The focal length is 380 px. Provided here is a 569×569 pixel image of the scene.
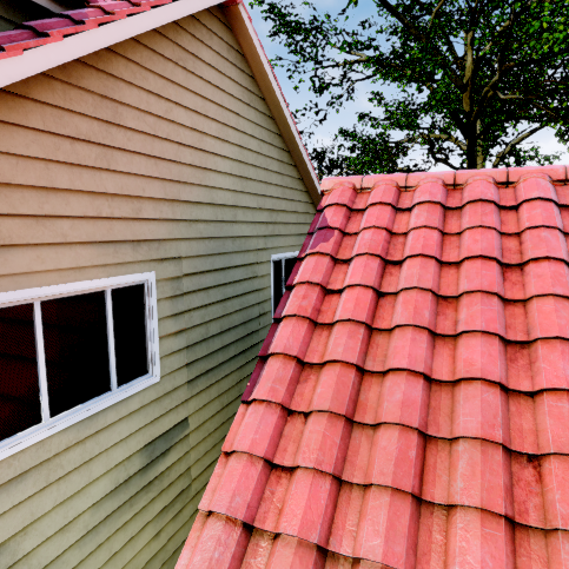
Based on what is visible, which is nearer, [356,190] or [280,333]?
[280,333]

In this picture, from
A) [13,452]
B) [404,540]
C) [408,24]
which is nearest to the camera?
[404,540]

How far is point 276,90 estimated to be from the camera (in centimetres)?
674

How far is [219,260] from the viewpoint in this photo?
6.01 metres

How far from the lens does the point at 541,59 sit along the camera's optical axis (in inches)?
403

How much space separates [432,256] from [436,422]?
1603 mm

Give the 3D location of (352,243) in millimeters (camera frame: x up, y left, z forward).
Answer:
(470, -783, 4193)

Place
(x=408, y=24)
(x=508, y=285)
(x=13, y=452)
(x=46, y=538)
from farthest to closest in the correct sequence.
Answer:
(x=408, y=24) → (x=46, y=538) → (x=13, y=452) → (x=508, y=285)

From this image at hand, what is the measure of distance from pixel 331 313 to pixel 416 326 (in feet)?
2.72

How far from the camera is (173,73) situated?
4877 mm

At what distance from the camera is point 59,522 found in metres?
3.97

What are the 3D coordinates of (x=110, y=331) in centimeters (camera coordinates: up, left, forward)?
(-51, 188, 436)

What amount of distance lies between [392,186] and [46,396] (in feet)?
14.0

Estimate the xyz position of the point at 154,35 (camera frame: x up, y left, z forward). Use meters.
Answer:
(2.99, 1.54, 4.58)

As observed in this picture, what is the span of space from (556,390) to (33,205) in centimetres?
448

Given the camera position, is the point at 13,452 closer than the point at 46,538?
Yes

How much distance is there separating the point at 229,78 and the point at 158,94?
169 centimetres

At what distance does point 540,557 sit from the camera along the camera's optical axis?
211 cm

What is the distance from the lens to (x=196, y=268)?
552 centimetres

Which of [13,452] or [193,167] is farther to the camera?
[193,167]

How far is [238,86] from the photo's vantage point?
20.2 ft

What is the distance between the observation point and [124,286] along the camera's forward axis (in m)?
4.52

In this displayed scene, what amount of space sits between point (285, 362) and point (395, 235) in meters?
1.86
